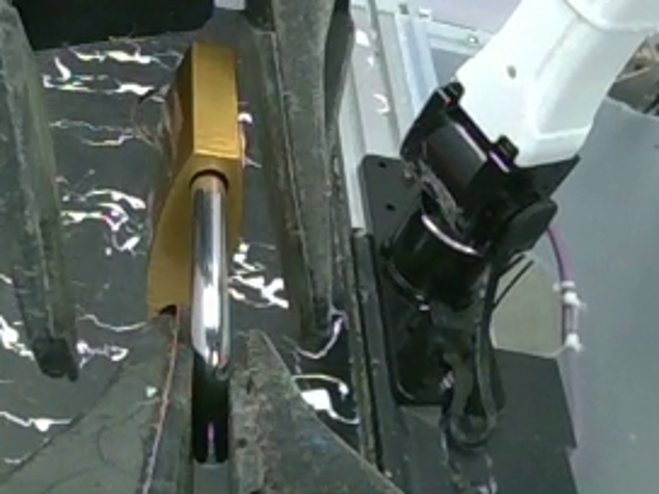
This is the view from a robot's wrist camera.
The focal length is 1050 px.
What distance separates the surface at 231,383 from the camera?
4.7 in
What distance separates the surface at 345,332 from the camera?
25.2 in
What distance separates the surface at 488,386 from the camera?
25.1 in
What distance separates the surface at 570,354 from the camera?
27.4 in
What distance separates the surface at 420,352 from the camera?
25.0 in
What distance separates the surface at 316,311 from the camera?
6.4 in
